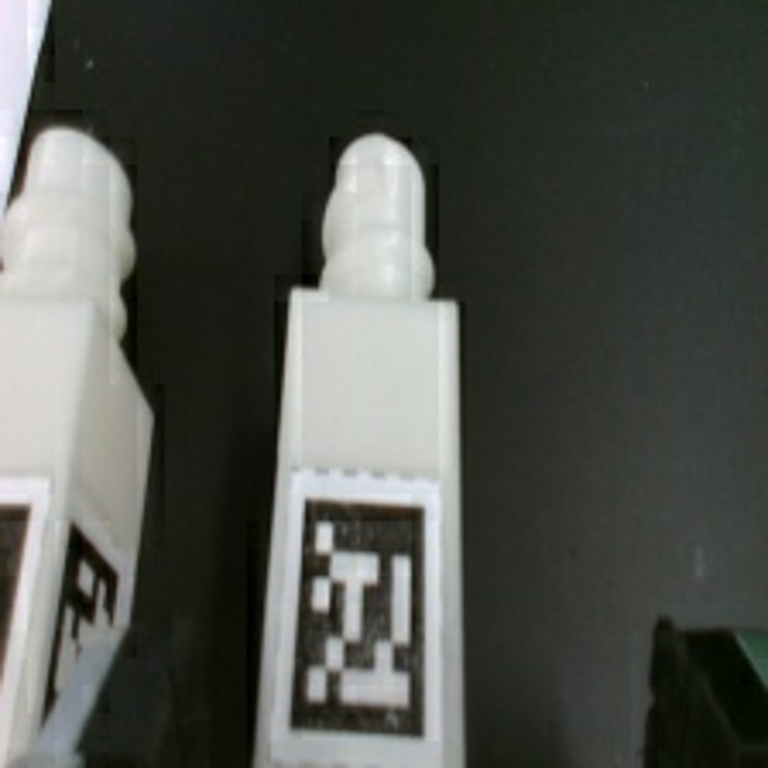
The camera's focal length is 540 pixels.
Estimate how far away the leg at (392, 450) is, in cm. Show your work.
Real span ≈ 2.9 cm
Endpoints: (279, 450), (457, 450)
Apparent span = 457 - 279 = 178 px
Distance from the camera = focal length × real span / apparent span = 540 × 2.9 / 178 = 8.8 cm
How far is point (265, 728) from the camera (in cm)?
7.7
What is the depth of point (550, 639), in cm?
11.2
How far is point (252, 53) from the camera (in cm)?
14.8
